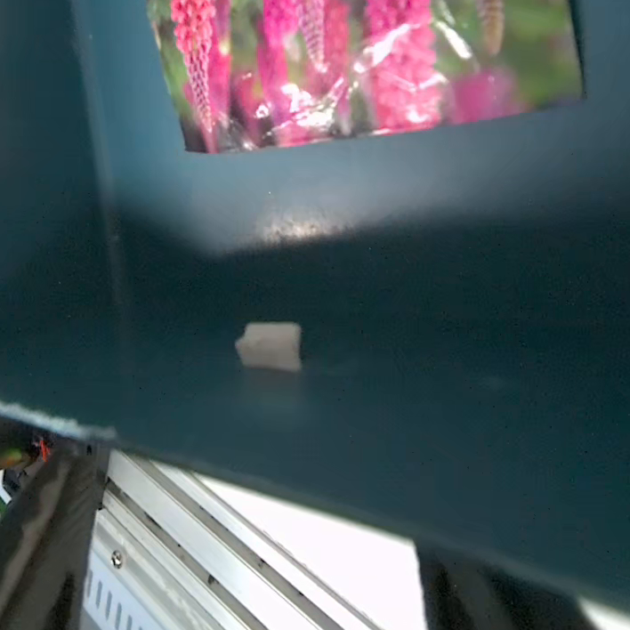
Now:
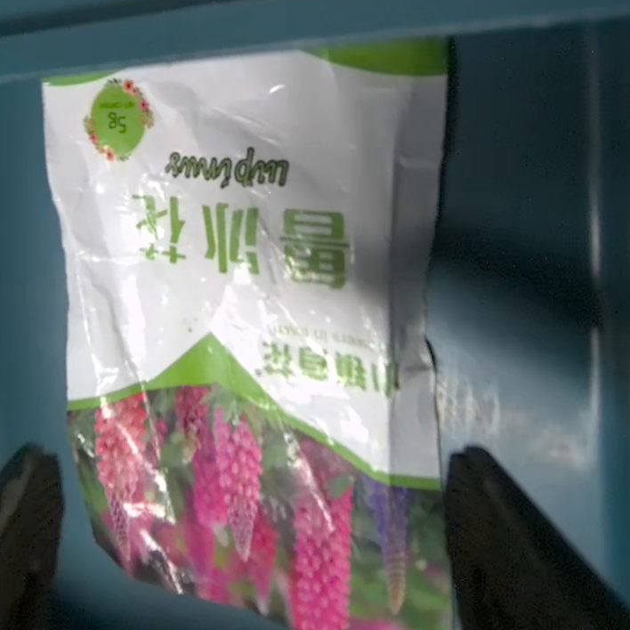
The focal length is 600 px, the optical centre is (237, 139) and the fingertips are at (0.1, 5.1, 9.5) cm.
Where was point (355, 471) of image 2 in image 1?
out of view
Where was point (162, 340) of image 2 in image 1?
out of view
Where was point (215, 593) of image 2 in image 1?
[297, 133]
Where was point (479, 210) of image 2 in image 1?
out of view
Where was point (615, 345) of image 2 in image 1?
out of view
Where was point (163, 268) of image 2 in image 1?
out of view
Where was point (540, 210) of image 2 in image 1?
out of view
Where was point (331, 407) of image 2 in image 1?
out of view
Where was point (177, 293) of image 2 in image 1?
out of view
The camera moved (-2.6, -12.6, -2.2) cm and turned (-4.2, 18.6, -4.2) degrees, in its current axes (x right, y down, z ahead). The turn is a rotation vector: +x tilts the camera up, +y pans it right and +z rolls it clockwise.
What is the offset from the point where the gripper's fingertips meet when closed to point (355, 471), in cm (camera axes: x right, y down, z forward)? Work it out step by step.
Same point in image 1: out of view, so can't triangulate
Depth ≈ 13.6 cm
Right of the camera ≈ 2.7 cm
Down from the camera ≈ 7.0 cm
Offset = (right, down, depth) - fingertips = (2.7, 7.0, 13.6) - (0.1, 5.1, 9.5) = (2.6, 1.9, 4.1) cm
Between the fingers? no
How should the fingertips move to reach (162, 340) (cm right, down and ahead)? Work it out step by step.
Same point in image 1: out of view, so can't triangulate
Depth ≈ 15.6 cm
Right of the camera ≈ -2.0 cm
Down from the camera ≈ 4.9 cm
Offset = (right, down, depth) - fingertips = (-2.0, 4.9, 15.6) - (0.1, 5.1, 9.5) = (-2.1, -0.2, 6.1) cm
Between the fingers? no
